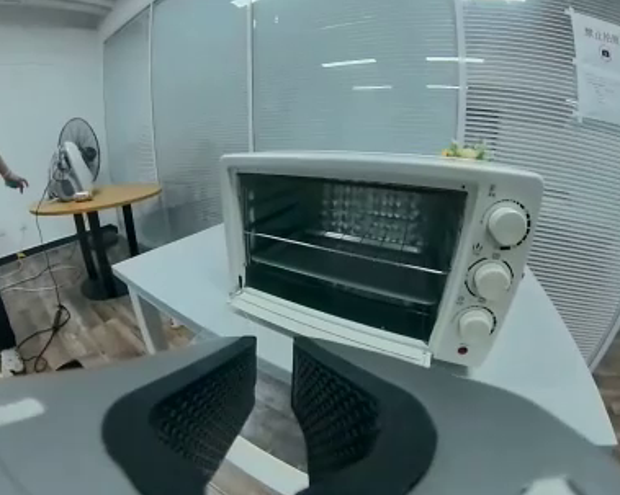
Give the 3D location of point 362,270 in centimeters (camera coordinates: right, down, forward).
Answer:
(8.5, 3.8, 40.5)

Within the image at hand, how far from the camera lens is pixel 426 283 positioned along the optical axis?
1.206 ft

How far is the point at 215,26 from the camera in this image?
113.9 centimetres

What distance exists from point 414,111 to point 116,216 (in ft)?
10.671

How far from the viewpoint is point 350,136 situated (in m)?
1.119

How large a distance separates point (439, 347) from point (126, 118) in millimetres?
2824

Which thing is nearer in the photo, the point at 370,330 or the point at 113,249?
the point at 370,330

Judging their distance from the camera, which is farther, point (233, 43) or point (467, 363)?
point (233, 43)

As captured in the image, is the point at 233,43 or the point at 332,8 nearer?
the point at 332,8

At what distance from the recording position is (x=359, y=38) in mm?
913

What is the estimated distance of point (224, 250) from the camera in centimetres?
64.7

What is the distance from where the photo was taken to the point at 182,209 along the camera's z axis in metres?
1.825

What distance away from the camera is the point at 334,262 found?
1.398 feet

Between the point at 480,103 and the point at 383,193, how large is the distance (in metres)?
0.793

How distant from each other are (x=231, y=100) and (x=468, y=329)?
1570mm

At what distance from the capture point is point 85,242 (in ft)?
4.903

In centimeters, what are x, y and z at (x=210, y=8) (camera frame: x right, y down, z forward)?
(-61.5, -156.9, 109.8)

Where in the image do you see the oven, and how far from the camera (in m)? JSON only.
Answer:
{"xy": [378, 245], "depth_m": 0.532}
